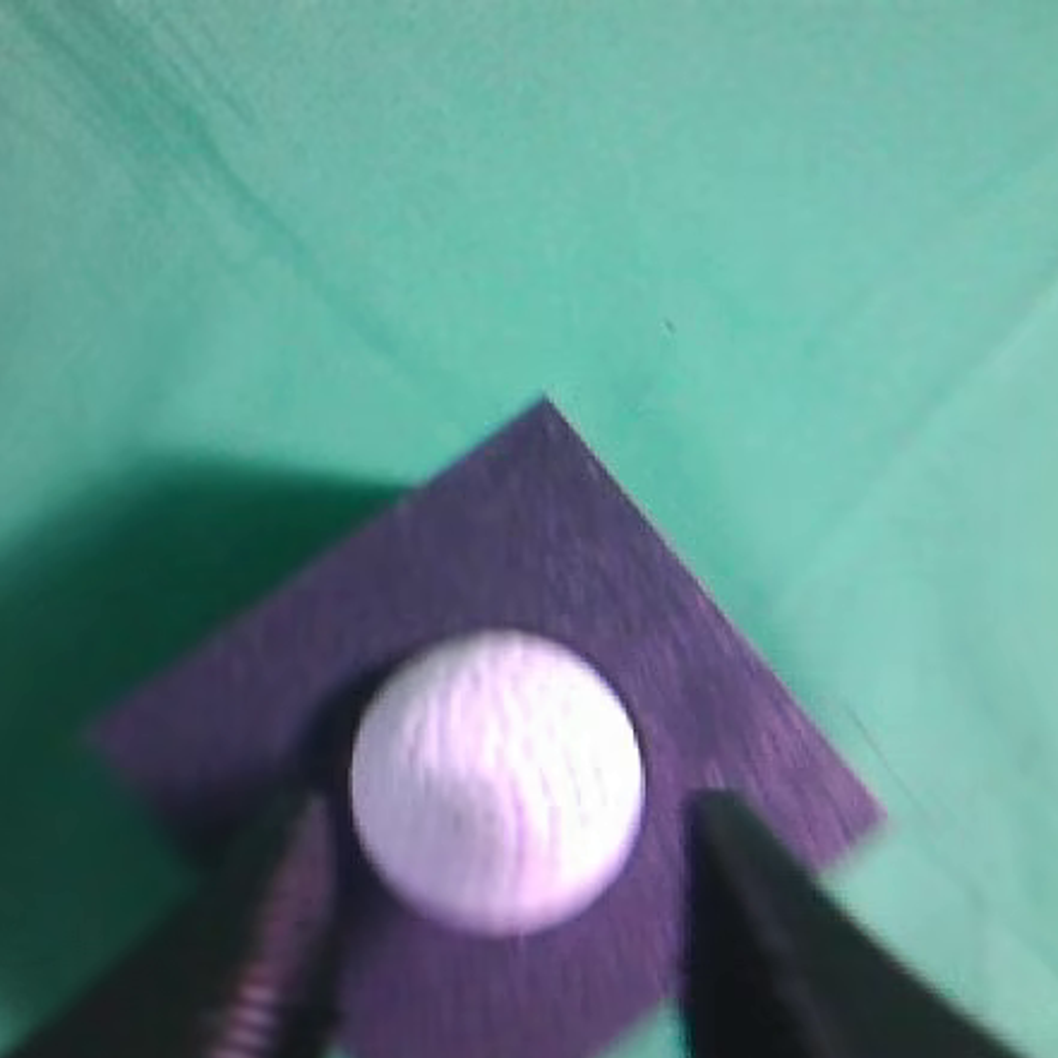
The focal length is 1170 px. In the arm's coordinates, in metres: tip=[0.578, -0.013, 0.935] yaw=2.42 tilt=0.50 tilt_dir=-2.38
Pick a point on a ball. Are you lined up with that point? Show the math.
Ball: at (495, 773)
Where the gripper would land: (485, 753)
Gap right in the picture ≈ 0.001 m
Gap up in the picture ≈ -0.003 m
Picture right, in the arm's axes = (cos(yaw), sin(yaw)) = (cos(2.42), sin(2.42)) = (-0.751, 0.661)
Picture up, in the arm's axes = (-sin(yaw), cos(yaw)) = (-0.661, -0.751)
Move = gap right × picture right + gap up × picture up = 0.001 × (-0.751, 0.661) + (-0.003) × (-0.661, -0.751) = (0.001, 0.003) m
Target = tip + move = (0.578, -0.013) + (0.001, 0.003) = (0.579, -0.010) m
Distance to move = √(0.001² + 0.003²) = 0.003 m
Lined up (within 0.02 m)? 0.003 < 0.02, so yes
